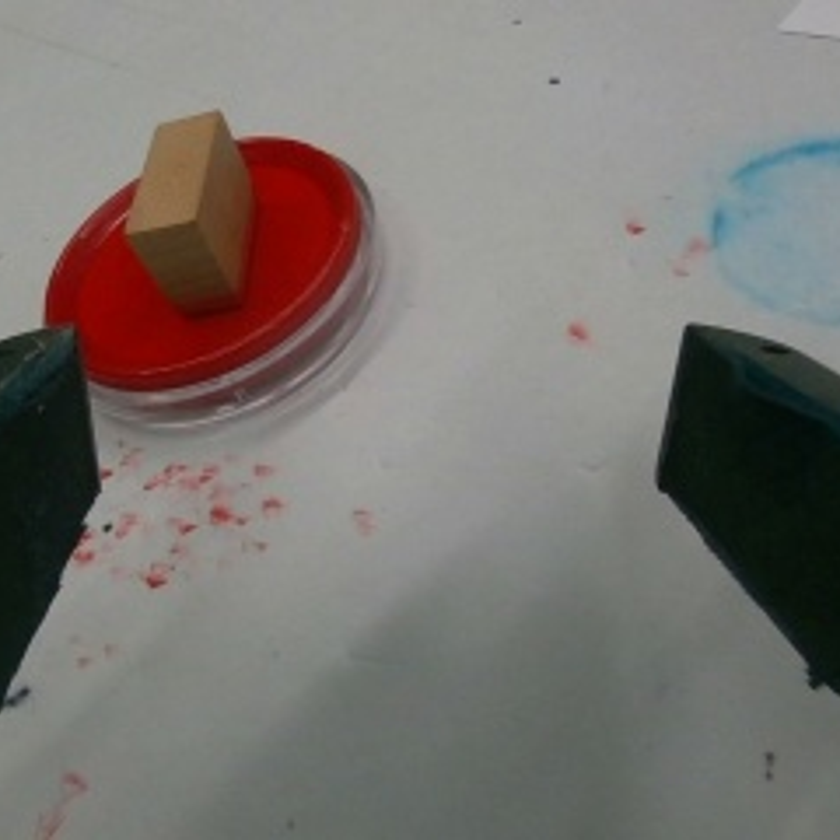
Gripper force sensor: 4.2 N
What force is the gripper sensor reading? The gripper force sensor reads 4.2 N.
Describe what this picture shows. Between two dark gripper fingers, a wooden block rests on a round red pad with a clear rim, on a white surface with red and blue marks.
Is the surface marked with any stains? Yes, it is.
